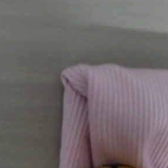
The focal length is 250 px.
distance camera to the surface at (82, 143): 3.4 inches
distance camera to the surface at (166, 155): 3.5 inches
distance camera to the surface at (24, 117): 3.3 inches
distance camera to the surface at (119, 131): 3.3 inches
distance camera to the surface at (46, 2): 3.1 inches
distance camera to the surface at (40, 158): 3.5 inches
